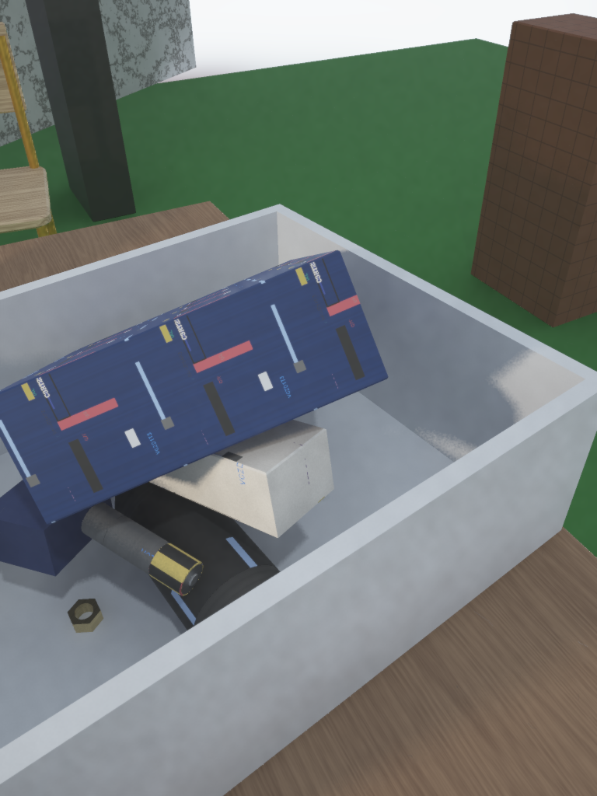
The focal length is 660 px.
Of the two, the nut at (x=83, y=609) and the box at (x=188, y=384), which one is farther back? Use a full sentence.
When the nut at (x=83, y=609) and the box at (x=188, y=384) are compared by camera distance, the farther is the nut.

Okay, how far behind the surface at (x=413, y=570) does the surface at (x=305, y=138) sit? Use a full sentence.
Taking the surface at (x=413, y=570) as the reference, the surface at (x=305, y=138) is farther away by 331.0 centimeters.

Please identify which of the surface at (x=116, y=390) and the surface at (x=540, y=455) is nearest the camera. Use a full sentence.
Between the surface at (x=116, y=390) and the surface at (x=540, y=455), the one that comes first in depth is the surface at (x=116, y=390).

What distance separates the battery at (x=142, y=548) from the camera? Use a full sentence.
As far as I can tell, the battery at (x=142, y=548) is 32.6 centimeters from the camera.

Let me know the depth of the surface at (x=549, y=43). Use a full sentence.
As far as I can tell, the surface at (x=549, y=43) is 180.7 centimeters from the camera.

